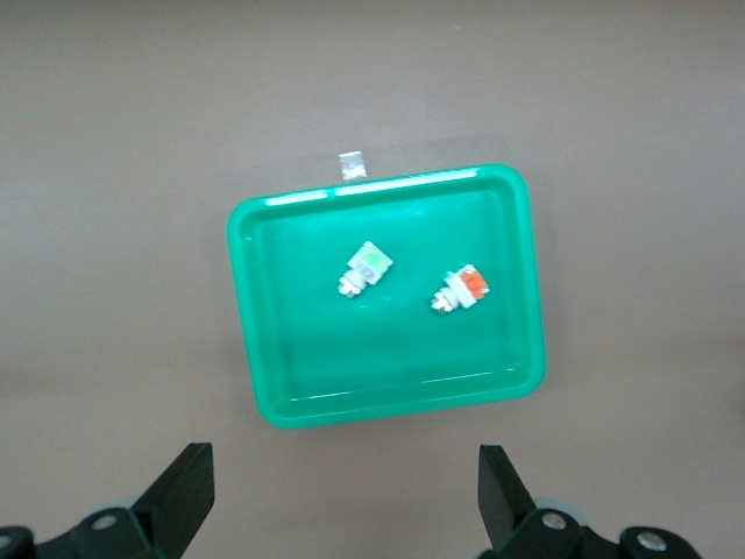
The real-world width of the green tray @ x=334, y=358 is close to 33 cm.
